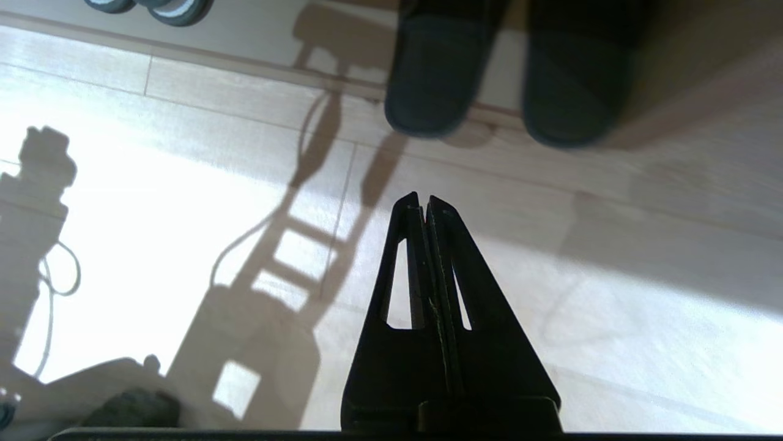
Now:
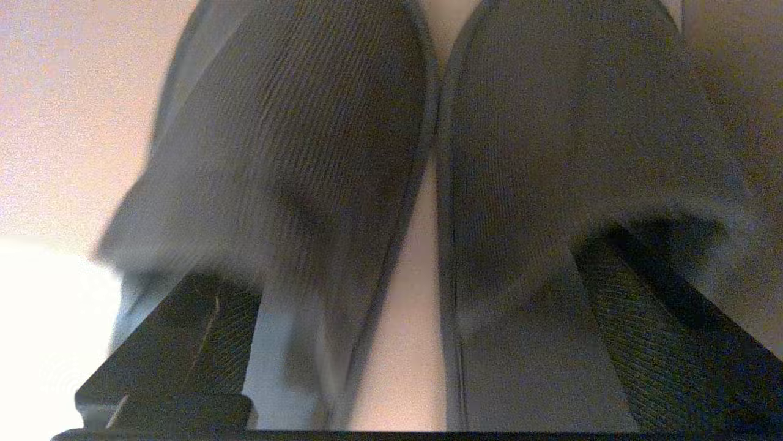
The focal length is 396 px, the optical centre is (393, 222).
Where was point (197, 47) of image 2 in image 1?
out of view
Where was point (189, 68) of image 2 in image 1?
out of view
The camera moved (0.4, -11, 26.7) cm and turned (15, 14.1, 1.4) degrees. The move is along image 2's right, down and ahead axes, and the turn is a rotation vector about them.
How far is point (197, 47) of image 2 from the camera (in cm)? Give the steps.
Same point in image 1: out of view, so can't triangulate
Estimated depth ≈ 15.6 cm
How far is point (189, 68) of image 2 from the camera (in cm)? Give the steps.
Same point in image 1: out of view, so can't triangulate
Estimated depth ≈ 15.5 cm
